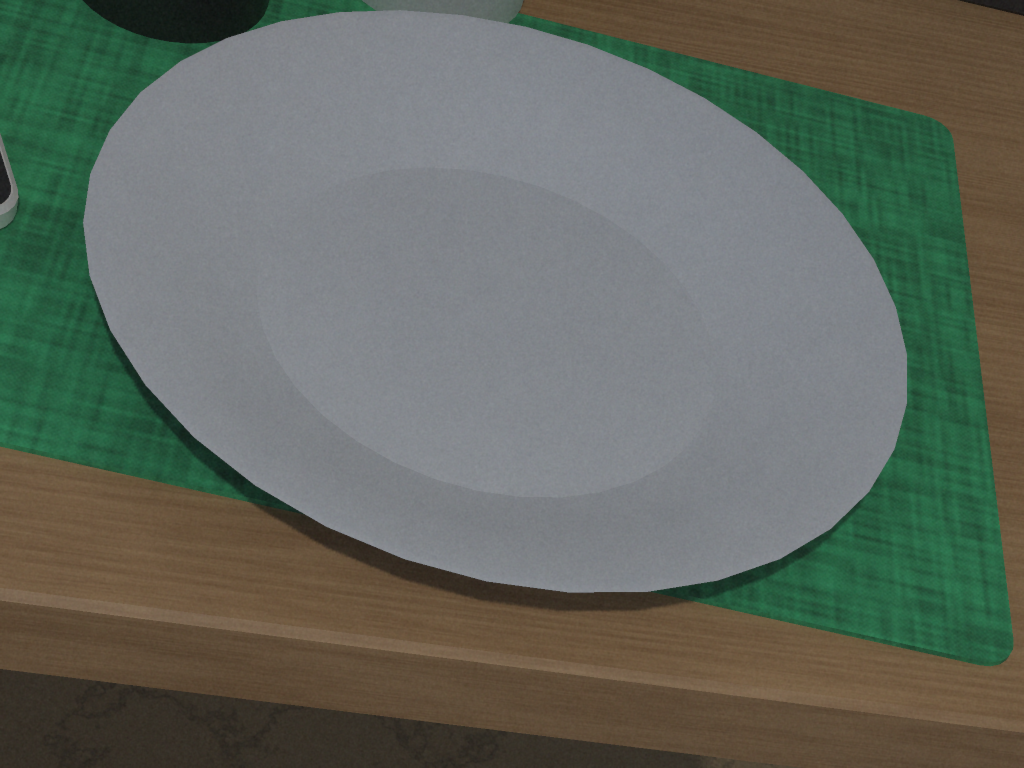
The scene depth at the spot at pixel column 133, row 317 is 54.8 cm.
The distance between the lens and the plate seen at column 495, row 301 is 61.2 cm.
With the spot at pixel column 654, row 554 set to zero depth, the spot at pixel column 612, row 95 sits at 12.7 cm.
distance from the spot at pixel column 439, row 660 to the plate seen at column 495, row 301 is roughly 11.9 cm
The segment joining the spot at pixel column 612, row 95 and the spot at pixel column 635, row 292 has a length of 7.0 cm.
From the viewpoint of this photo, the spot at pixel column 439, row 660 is 53.0 cm away.
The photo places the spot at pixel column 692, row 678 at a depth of 54.2 cm.
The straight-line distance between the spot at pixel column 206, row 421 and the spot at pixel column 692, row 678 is 13.0 cm.
